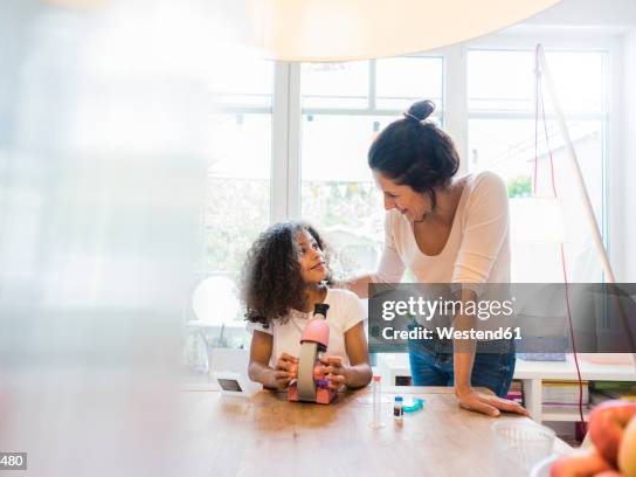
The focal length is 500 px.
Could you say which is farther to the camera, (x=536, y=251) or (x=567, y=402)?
(x=536, y=251)

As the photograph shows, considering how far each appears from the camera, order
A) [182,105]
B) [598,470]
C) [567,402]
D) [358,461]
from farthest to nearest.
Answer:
[567,402] → [358,461] → [598,470] → [182,105]

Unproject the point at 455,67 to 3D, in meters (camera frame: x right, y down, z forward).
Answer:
(0.82, -1.02, 3.00)

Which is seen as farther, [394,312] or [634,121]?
[634,121]

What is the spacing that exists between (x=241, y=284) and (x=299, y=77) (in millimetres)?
1615

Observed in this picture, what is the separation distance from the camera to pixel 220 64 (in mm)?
248

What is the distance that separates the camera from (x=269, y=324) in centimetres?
162

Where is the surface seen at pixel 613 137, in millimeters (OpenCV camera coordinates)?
(1770, -607, 3057)

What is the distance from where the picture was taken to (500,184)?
128 cm

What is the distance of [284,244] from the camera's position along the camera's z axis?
5.71ft

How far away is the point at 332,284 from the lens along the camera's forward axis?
5.92 feet

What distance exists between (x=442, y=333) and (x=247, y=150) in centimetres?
188

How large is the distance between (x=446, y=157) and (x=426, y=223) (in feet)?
0.68

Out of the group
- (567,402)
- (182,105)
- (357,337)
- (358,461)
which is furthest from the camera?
(567,402)

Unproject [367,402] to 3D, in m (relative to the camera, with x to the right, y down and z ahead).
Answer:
(0.11, 0.37, 1.14)

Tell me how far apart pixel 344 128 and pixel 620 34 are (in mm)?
1739

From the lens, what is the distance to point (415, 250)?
4.74 feet

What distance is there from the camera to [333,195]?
2.98 meters

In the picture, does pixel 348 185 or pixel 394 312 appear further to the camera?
pixel 348 185

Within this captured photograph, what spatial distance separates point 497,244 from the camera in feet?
4.12

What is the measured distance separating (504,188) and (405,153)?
27 cm

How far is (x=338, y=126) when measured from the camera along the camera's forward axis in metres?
3.02

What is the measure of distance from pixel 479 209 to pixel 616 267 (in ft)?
7.33
